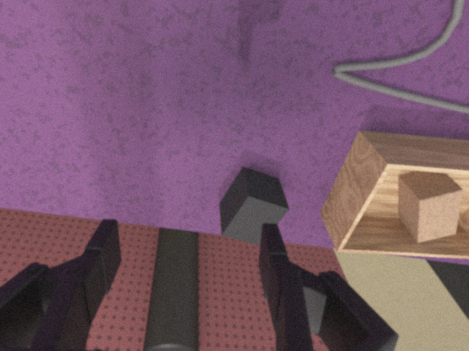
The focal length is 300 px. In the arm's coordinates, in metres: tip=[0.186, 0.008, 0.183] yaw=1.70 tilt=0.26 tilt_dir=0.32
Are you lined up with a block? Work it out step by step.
Block: at (252, 205)
Spot straight below the gripper: (193, 124)
Gap right in the image: about 0.048 m
Gap up in the image: about -0.055 m
Image right, in the arm's axes = (cos(yaw), sin(yaw)) = (cos(1.70), sin(1.70)) = (-0.129, 0.992)
Image up, in the arm's axes = (-sin(yaw), cos(yaw)) = (-0.992, -0.129)
Move = gap right * image right + gap up * image up = 0.048 * (-0.129, 0.992) + (-0.055) * (-0.992, -0.129) = (0.048, 0.055) m
New position = tip + move = (0.186, 0.008) + (0.048, 0.055) = (0.234, 0.063) m
Length of the move = sqrt(0.048^2 + 0.055^2) = 0.073 m
Lined up (within 0.02 m)? 0.073 >= 0.02, so no
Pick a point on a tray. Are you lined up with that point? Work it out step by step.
Tray: at (383, 207)
Spot straight below the gripper: (193, 124)
Gap right in the image: about 0.193 m
Gap up in the image: about -0.097 m
Image right, in the arm's axes = (cos(yaw), sin(yaw)) = (cos(1.70), sin(1.70)) = (-0.129, 0.992)
Image up, in the arm's axes = (-sin(yaw), cos(yaw)) = (-0.992, -0.129)
Move = gap right * image right + gap up * image up = 0.193 * (-0.129, 0.992) + (-0.097) * (-0.992, -0.129) = (0.071, 0.204) m
New position = tip + move = (0.186, 0.008) + (0.071, 0.204) = (0.257, 0.212) m
Length of the move = sqrt(0.071^2 + 0.204^2) = 0.216 m
Lined up (within 0.02 m)? 0.216 >= 0.02, so no
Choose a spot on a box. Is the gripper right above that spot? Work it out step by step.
Box: at (428, 204)
Spot straight below the gripper: (193, 124)
Gap right in the image: about 0.200 m
Gap up in the image: about -0.056 m
Image right, in the arm's axes = (cos(yaw), sin(yaw)) = (cos(1.70), sin(1.70)) = (-0.129, 0.992)
Image up, in the arm's axes = (-sin(yaw), cos(yaw)) = (-0.992, -0.129)
Move = gap right * image right + gap up * image up = 0.200 * (-0.129, 0.992) + (-0.056) * (-0.992, -0.129) = (0.030, 0.206) m
New position = tip + move = (0.186, 0.008) + (0.030, 0.206) = (0.216, 0.214) m
Length of the move = sqrt(0.030^2 + 0.206^2) = 0.208 m
Lined up (within 0.02 m)? 0.208 >= 0.02, so no
